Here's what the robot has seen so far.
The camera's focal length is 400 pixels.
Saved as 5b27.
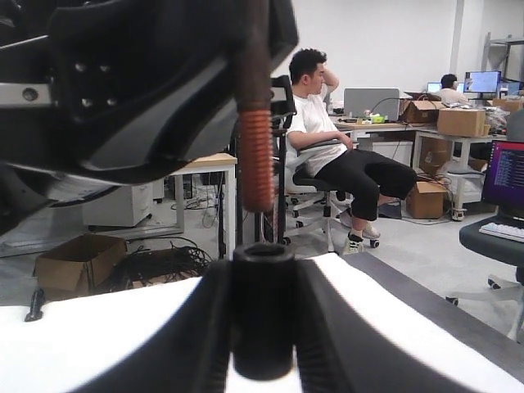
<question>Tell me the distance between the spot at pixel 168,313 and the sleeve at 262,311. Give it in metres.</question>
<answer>About 0.53 m</answer>
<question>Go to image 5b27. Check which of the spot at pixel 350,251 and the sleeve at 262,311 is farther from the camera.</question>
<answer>The spot at pixel 350,251</answer>
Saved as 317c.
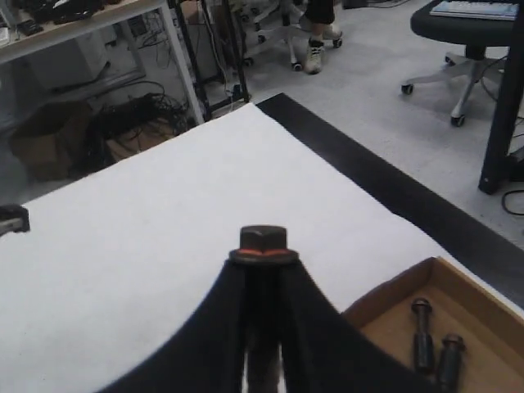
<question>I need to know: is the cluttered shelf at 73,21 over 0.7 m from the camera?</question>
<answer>Yes</answer>
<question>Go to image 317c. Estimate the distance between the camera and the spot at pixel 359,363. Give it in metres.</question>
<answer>About 0.07 m</answer>
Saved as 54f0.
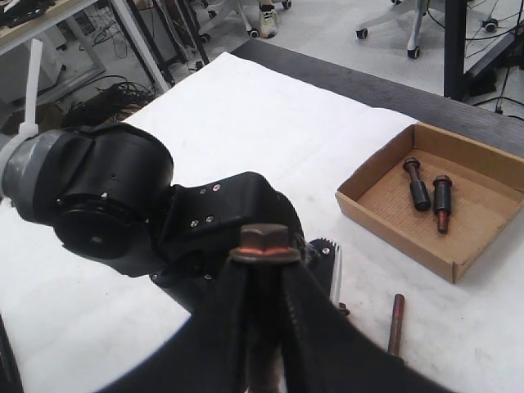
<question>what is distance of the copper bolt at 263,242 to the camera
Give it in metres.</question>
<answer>About 0.11 m</answer>
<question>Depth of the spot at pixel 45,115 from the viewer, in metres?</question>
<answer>About 2.06 m</answer>
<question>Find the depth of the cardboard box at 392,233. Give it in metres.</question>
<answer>About 0.43 m</answer>
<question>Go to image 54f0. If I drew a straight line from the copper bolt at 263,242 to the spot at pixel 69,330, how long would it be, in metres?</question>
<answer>About 0.50 m</answer>
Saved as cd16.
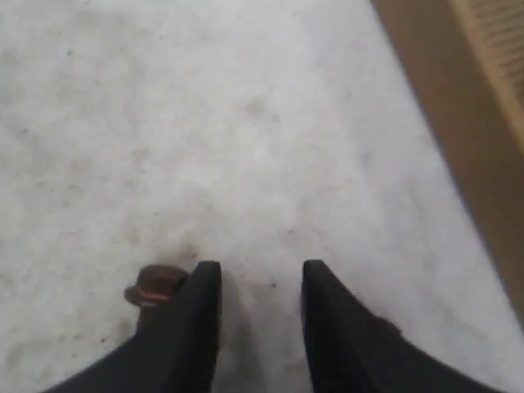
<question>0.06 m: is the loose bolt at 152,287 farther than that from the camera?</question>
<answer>Yes</answer>
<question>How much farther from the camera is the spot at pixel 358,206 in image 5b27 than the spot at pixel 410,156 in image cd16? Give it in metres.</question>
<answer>2.13 m</answer>
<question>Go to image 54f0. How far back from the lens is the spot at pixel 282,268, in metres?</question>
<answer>About 0.11 m</answer>
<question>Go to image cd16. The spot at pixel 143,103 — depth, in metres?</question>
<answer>About 0.13 m</answer>
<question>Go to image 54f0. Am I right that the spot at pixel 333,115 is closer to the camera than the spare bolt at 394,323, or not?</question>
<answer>No</answer>
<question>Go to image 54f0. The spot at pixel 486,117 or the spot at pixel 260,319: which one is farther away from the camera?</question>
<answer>The spot at pixel 486,117</answer>
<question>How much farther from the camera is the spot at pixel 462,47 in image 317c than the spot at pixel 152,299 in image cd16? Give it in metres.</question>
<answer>2.13 m</answer>
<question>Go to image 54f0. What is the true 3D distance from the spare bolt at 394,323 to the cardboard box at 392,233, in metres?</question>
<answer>About 0.09 m</answer>
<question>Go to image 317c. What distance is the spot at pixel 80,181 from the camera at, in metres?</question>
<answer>About 0.74 m</answer>
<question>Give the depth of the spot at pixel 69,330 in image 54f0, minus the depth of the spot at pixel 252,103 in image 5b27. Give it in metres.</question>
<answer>0.41 m</answer>
